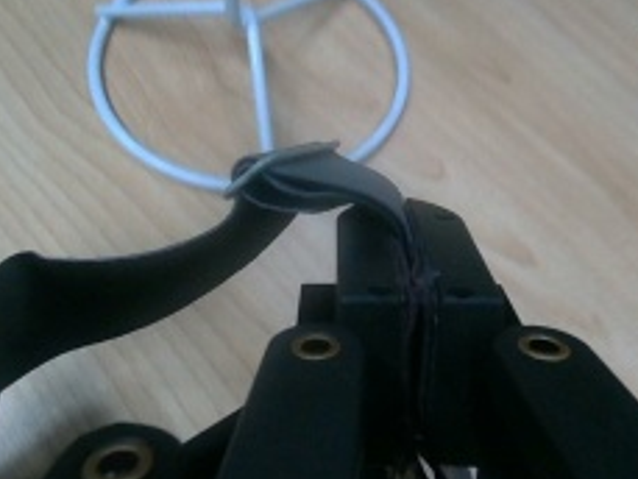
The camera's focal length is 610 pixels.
I'd like the distance from the camera to point (x=65, y=424). Reply in plain English. About 19.6 cm.
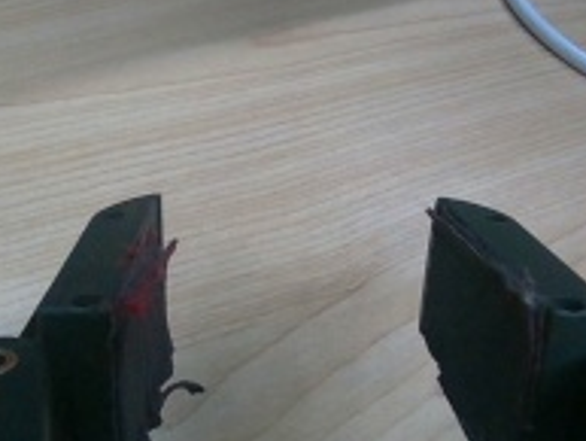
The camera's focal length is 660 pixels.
I'd like the distance from the camera to point (x=223, y=217). Reply in plain English. About 17.0 cm.
